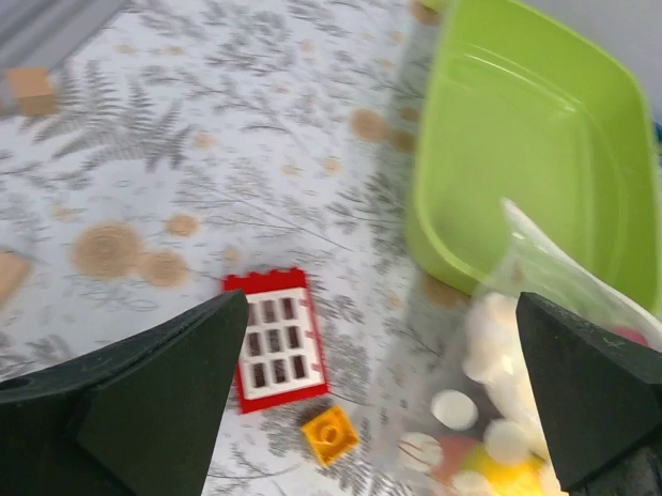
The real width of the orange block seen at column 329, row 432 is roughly 3.1 cm.
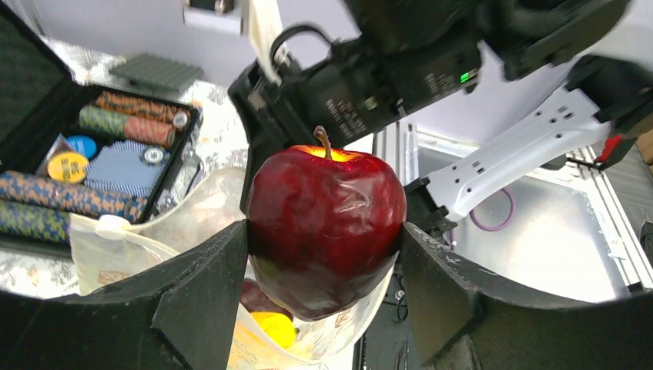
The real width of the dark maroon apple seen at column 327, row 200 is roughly 6.8 cm.
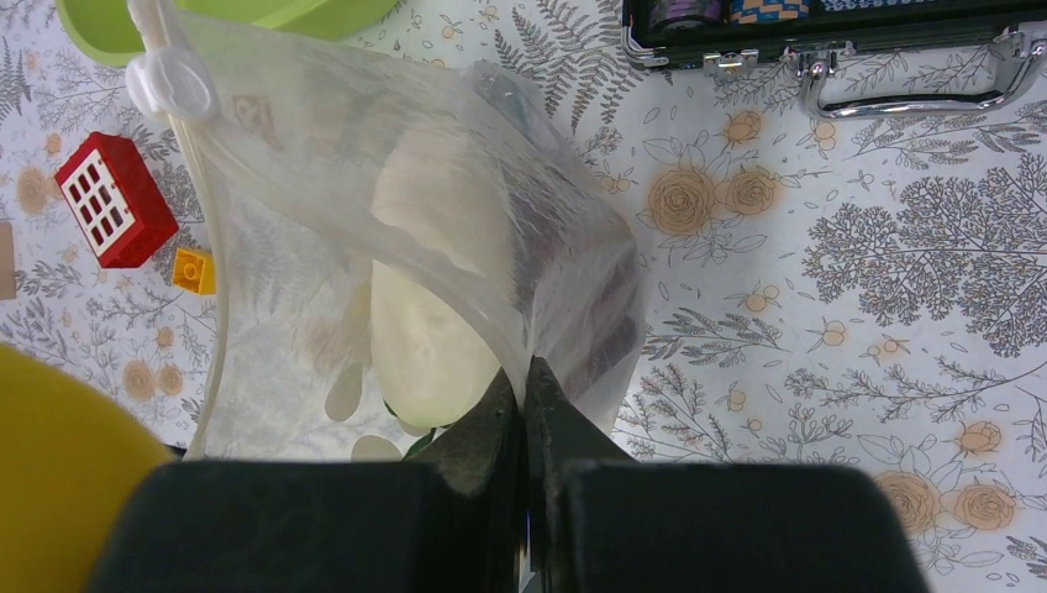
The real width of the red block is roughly 7.0 cm.
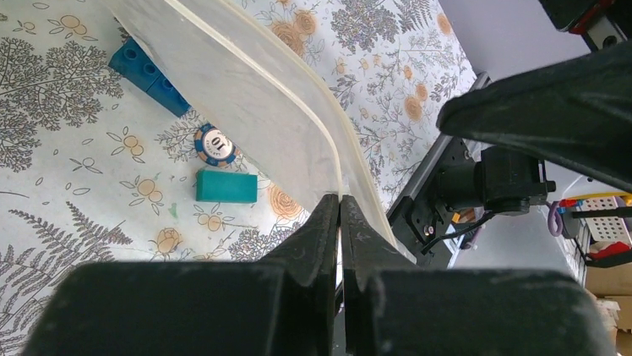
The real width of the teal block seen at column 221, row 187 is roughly 2.4 cm.
